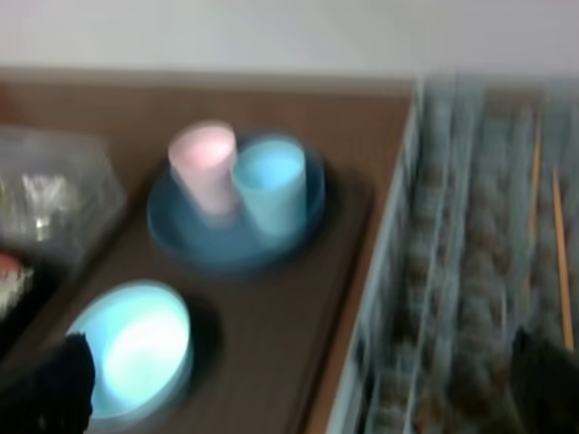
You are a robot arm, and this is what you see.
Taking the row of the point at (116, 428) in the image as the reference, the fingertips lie above it.
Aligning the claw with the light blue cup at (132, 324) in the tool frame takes 0.16 m to the left and 0.20 m down.
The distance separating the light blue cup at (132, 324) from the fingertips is 0.36 m.
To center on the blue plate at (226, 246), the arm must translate left.
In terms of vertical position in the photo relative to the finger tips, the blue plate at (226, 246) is further up.
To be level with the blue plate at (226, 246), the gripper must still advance 0.35 m.
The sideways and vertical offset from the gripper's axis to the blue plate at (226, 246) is 0.08 m to the left and 0.16 m down.
